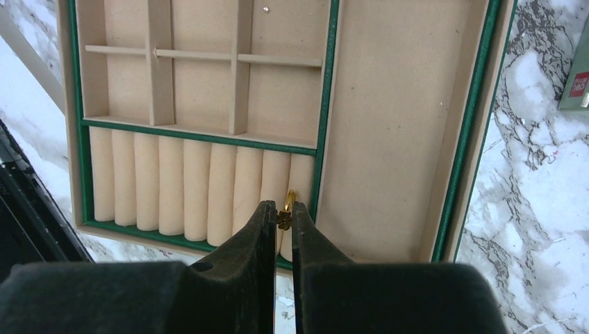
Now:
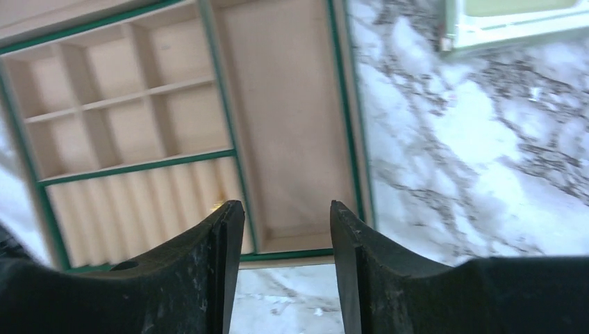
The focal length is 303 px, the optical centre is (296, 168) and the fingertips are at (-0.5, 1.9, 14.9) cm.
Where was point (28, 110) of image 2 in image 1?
[90, 36]
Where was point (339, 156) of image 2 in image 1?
[426, 187]
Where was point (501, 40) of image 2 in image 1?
out of view
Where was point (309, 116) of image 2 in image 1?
[408, 135]
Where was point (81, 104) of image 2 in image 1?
[154, 48]
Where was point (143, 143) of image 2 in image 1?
[208, 109]
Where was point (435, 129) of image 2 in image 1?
[521, 181]
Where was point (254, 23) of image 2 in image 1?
[382, 13]
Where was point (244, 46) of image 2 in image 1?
[359, 37]
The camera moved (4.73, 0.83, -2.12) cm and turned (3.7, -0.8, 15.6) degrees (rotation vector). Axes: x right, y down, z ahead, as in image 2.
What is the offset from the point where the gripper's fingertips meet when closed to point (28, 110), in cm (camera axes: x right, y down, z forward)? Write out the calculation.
Match in image 1: (90, 36)
Lens distortion: small
With the camera's turn undone = (90, 36) rotated by (-3.7, 0.8, -15.6) degrees = (76, 117)
Shift in x = 76 - 28 = 48 px
Pixels from centre = 76 - 296 = -220 px
Depth = (focal length * move right - pixels from centre * move ahead) / shift = (303 * 4.73 - (-220) * (-2.12)) / 48 = (1433.19 - 466.4) / 48 = 966.79 / 48 = 20.1 cm
Right of the camera: about -18.0 cm
Down from the camera: about -3.9 cm
From the fingertips = (right, down, depth) - fingertips = (-18.0, -3.9, 20.1) - (-0.5, 1.9, 14.9) = (-17.5, -5.8, 5.2) cm
Would the fingertips close on that exact spot? no
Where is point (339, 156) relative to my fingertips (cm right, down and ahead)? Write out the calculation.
Match in image 1: (426, 187)
Lens distortion: small
With the camera's turn undone = (426, 187) rotated by (-3.7, 0.8, -15.6) degrees = (434, 170)
Shift in x = 434 - 339 = 95 px
Pixels from centre = 434 - 296 = 138 px
Depth = (focal length * move right - pixels from centre * move ahead) / shift = (303 * 4.73 - 138 * (-2.12)) / 95 = (1433.19 - (-292.56)) / 95 = 1725.75 / 95 = 18.2 cm
Right of the camera = (x - centre x) * depth / focal length = (339 - 296) * 18.2 / 303 = 2.6 cm
Down from the camera = (y - centre y) * depth / focal length = (156 - 168) * 18.2 / 303 = -0.7 cm
From the fingertips = (right, down, depth) - fingertips = (2.6, -0.7, 18.2) - (-0.5, 1.9, 14.9) = (3.1, -2.6, 3.3) cm
Would the fingertips close on that exact spot? no
